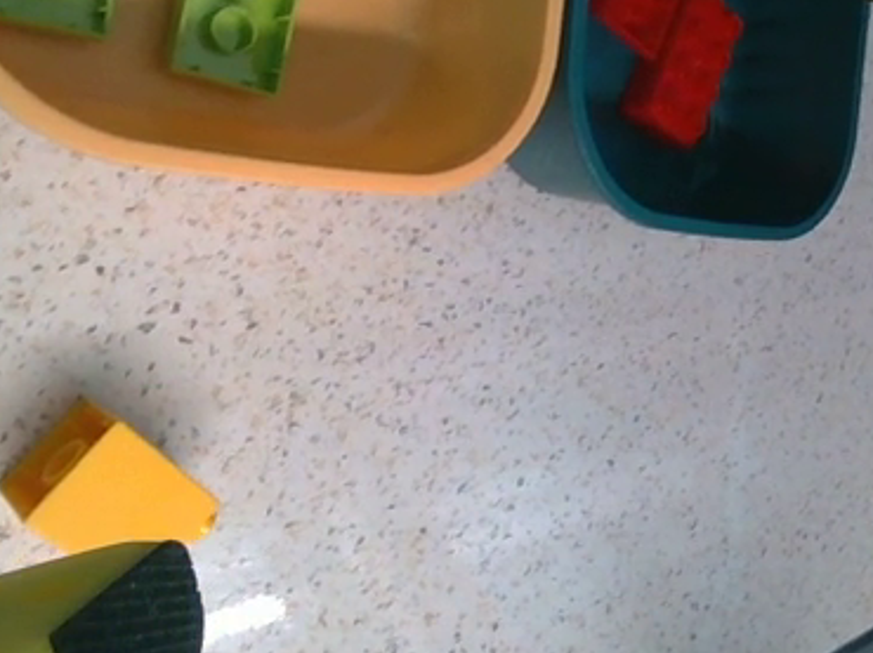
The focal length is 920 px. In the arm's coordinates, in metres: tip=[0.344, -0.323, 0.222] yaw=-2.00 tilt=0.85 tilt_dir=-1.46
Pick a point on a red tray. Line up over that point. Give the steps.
Red tray: at (786, 199)
Going straight down, the gripper lands at: (27, 340)
Gap right in the image ≈ 0.266 m
Gap up in the image ≈ 0.036 m
Image right, in the arm's axes = (cos(yaw), sin(yaw)) = (cos(-2.00), sin(-2.00)) = (-0.416, -0.909)
Image up, in the arm's axes = (-sin(yaw), cos(yaw)) = (0.909, -0.416)
Move = gap right × image right + gap up × image up = 0.266 × (-0.416, -0.909) + 0.036 × (0.909, -0.416) = (-0.078, -0.257) m
Goal = tip + move = (0.344, -0.323) + (-0.078, -0.257) = (0.266, -0.580) m
Length of the move = √((-0.078)² + (-0.257)²) = 0.269 m
Lined up already (within 0.02 m)? 0.269 ≥ 0.02, so no
